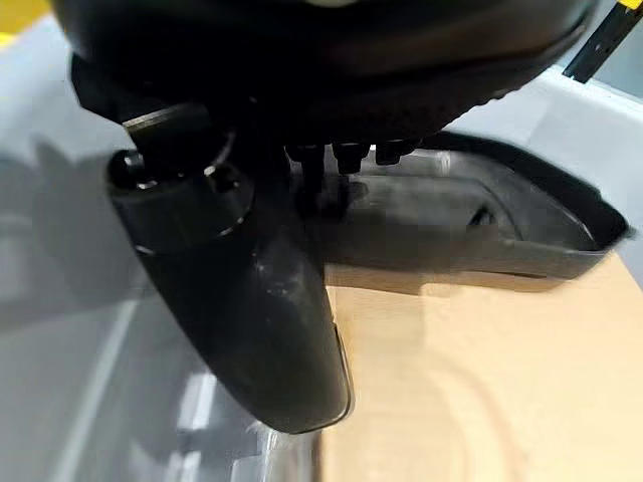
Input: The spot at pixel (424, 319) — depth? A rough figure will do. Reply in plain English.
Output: The spot at pixel (424, 319) lies at roughly 14 cm from the camera.
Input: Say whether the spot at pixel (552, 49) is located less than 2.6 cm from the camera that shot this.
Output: no
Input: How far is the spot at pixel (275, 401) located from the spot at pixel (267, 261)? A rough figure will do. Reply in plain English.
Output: Going straight from the spot at pixel (275, 401) to the spot at pixel (267, 261) covers 4 cm.
